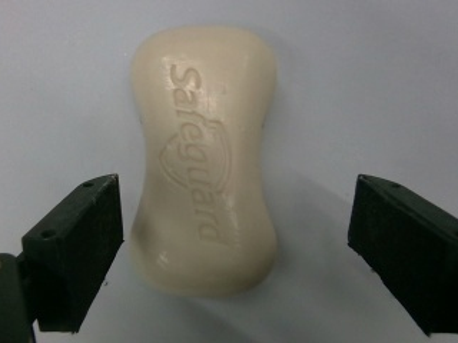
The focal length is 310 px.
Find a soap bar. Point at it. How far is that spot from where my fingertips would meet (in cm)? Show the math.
Where the fingertips would meet: at (234, 189), depth ~ 11.2 cm
Soap bar: at (202, 73), depth ~ 9.8 cm
Forward = object depth - fingertip depth = 9.8 - 11.2 = -1.4 cm
Right of the fingertips ~ -1.1 cm
Down from the fingertips ~ -3.7 cm
Total distance = sqrt(forward**2 + right**2 + down**2) = sqrt((-1.4)**2 + (-1.1)**2 + (-3.7)**2) = 4.1 cm
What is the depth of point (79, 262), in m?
0.068
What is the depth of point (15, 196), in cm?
13.2
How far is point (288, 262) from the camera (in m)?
0.128
